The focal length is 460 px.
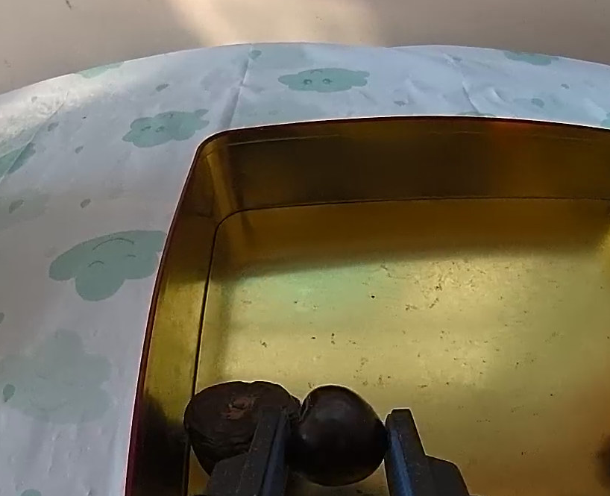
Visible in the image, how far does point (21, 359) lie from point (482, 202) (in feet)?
0.796

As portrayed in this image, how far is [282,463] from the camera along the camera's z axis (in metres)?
0.102

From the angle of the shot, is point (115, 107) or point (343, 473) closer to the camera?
point (343, 473)

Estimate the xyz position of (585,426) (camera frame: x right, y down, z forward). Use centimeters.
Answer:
(10.6, 6.5, 14.0)

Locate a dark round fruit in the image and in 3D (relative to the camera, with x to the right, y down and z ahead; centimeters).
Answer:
[339,446], at (0.8, 4.8, 10.5)

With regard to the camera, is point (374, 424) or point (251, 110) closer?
point (374, 424)

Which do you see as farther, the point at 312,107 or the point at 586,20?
the point at 586,20

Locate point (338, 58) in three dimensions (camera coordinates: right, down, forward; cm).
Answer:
(2.6, -16.0, 36.2)

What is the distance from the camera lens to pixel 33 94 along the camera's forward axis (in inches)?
15.62

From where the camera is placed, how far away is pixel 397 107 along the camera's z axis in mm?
303

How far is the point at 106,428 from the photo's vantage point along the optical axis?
0.157 meters

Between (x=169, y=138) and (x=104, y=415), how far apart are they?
0.195 m

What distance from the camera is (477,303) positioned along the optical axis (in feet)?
0.604

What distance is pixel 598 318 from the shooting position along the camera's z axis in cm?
17.3

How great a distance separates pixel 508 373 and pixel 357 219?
10.3 cm

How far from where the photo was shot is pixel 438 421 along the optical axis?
0.491ft

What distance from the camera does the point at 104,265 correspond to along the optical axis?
0.219 metres

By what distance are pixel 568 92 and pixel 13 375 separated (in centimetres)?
42.5
